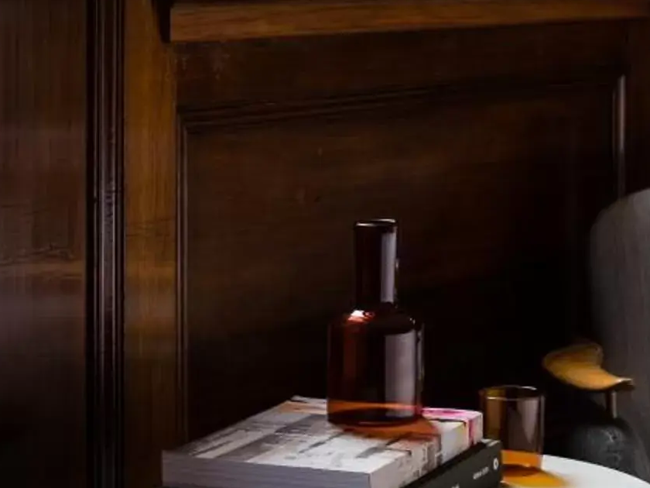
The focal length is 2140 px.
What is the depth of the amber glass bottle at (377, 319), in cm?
220.3
